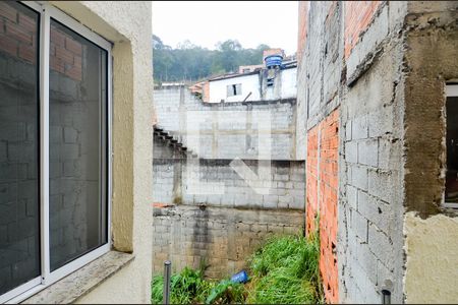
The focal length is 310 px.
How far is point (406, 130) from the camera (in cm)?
111.4
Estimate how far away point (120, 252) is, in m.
1.239
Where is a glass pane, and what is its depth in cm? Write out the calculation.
Location: (77, 144)
Edges: (71, 31), (77, 256)
Apparent size = √((77 - 71)² + (256 - 31)²) = 225 px
Actual size ≈ 100.0 cm
Distance from the camera = focal length × actual size / apparent size = 310 × 100.0 / 225 = 137.8 cm
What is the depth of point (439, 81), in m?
1.122
